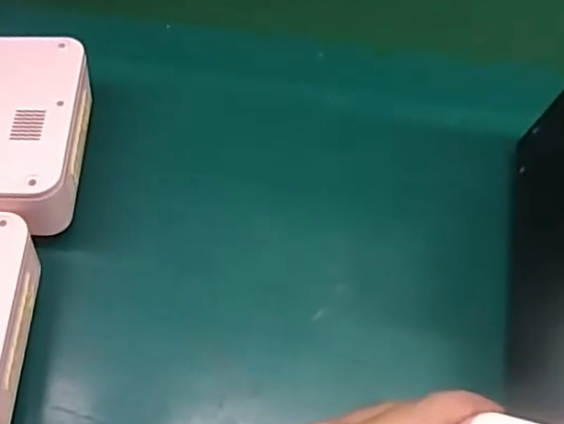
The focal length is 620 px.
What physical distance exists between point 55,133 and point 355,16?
266mm

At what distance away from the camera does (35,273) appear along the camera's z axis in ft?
1.12

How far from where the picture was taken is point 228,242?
1.568 feet

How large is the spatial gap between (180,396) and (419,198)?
23.9 centimetres

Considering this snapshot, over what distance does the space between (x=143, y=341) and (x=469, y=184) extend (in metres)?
0.27

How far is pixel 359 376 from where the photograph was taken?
0.50m

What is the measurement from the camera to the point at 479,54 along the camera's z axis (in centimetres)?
50.4

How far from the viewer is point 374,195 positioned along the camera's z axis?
20.14 inches

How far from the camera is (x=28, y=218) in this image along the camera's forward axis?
1.075 ft

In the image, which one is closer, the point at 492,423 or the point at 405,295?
the point at 492,423

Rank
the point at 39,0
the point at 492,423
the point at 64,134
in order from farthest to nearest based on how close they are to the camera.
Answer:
the point at 39,0 → the point at 64,134 → the point at 492,423

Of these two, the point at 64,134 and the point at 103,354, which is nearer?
the point at 64,134

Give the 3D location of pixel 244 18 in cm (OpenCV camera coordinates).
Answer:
(-3.2, -15.0, 49.6)

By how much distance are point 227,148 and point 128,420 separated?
21.4 centimetres

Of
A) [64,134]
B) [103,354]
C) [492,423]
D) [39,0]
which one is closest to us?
[492,423]

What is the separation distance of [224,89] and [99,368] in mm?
227

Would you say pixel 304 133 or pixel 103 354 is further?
pixel 304 133

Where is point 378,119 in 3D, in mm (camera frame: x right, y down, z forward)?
(70, -70, 509)

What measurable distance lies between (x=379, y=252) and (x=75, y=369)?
254 millimetres

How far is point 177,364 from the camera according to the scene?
447mm

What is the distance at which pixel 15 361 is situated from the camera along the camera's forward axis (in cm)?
30.7

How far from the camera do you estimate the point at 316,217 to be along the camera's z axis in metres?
0.51

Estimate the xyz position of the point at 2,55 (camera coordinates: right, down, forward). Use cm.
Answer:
(-17.7, -10.0, 37.2)
